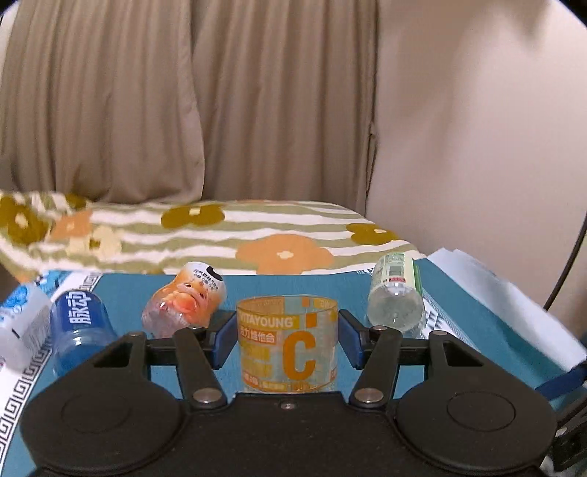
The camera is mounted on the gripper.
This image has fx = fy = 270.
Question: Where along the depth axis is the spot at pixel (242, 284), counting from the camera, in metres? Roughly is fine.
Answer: ~0.35 metres

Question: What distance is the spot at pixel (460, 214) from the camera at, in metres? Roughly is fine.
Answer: ~0.78 metres

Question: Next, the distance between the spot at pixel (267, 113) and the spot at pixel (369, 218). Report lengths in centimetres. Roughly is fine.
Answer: ~75 centimetres

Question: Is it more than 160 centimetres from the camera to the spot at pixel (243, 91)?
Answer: no

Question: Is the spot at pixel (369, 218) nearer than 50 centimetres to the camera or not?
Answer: no

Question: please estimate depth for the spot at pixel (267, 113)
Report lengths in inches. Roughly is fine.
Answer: ~49 inches

